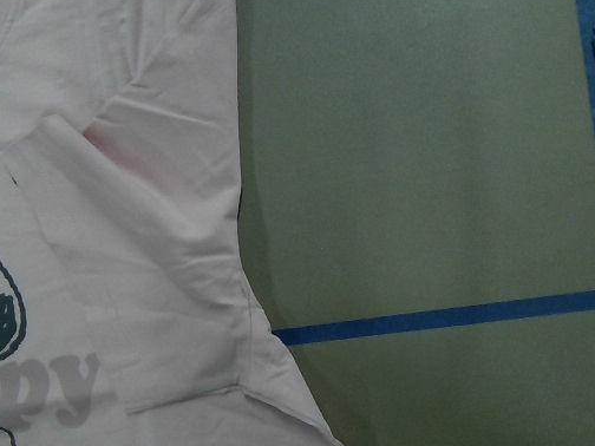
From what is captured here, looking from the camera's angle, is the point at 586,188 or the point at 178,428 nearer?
the point at 586,188

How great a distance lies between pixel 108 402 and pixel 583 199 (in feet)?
0.935

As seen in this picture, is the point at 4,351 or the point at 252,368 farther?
the point at 4,351

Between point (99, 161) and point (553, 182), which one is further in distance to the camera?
point (99, 161)

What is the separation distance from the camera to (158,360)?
1.020ft

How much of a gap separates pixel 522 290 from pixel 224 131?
0.183 meters

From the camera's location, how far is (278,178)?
305 millimetres

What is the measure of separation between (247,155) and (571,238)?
0.583 ft

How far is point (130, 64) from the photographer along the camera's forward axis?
12.52 inches

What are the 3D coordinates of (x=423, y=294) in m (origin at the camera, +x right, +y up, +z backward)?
(0.067, -0.038, -0.293)

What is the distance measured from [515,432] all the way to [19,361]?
0.939ft

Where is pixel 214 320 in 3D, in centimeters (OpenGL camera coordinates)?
(-4.6, -5.4, -30.3)

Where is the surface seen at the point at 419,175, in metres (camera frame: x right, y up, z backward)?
(0.066, 0.026, -0.294)

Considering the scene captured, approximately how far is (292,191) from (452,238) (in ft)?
0.296

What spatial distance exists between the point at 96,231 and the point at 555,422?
0.273 meters

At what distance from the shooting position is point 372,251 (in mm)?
297

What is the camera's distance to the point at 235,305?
0.300 metres

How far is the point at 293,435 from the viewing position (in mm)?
301

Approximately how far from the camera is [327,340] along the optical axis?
301mm

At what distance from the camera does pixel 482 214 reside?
0.946ft

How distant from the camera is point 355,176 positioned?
299 millimetres
